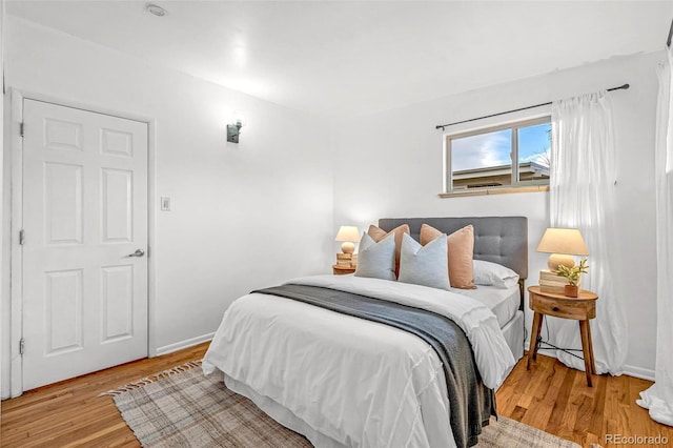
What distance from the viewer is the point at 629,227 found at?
264 centimetres

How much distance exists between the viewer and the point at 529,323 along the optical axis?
3.09 m

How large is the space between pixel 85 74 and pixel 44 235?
124 centimetres

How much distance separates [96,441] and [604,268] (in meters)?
3.63

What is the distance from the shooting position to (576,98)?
2.85 metres

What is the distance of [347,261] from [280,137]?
1.67 meters

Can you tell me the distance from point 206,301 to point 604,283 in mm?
3456

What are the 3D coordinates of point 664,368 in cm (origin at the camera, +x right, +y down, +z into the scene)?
(209, 92, 217)

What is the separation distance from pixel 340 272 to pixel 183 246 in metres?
1.75

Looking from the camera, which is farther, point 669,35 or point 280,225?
point 280,225

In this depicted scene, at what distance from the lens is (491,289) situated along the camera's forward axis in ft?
8.89

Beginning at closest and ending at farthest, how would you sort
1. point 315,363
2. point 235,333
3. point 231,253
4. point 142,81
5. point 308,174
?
point 315,363, point 235,333, point 142,81, point 231,253, point 308,174

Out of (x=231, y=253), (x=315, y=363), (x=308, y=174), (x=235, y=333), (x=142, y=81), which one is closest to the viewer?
(x=315, y=363)

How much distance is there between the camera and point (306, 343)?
179 centimetres

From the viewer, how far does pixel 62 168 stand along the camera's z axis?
250cm

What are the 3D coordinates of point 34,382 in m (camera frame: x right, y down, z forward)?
(-2.12, 1.11, 2.38)

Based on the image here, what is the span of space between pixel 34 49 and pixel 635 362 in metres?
4.97

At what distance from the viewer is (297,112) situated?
418cm

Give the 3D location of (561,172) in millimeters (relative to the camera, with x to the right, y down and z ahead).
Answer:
(1907, -433, 2885)

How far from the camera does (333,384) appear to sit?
64.1 inches

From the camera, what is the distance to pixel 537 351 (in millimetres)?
3020

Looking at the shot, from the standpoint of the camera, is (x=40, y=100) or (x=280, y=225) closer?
(x=40, y=100)
